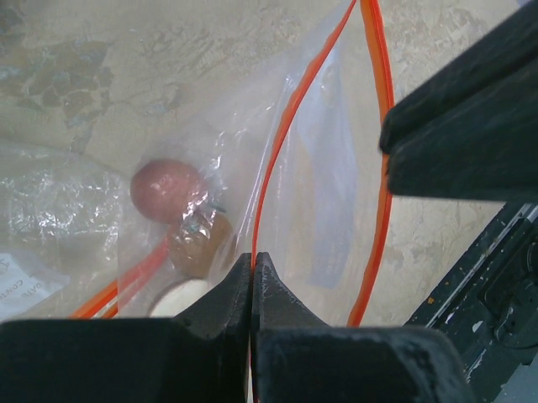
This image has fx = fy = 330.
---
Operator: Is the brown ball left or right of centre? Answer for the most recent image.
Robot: left
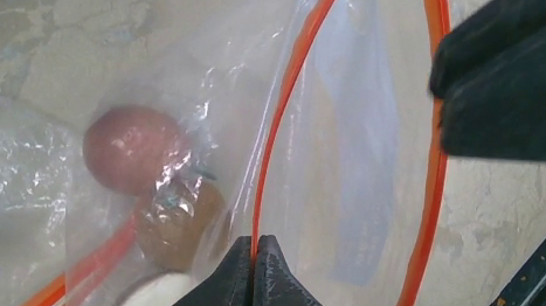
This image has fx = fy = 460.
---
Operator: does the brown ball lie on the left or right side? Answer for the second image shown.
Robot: left
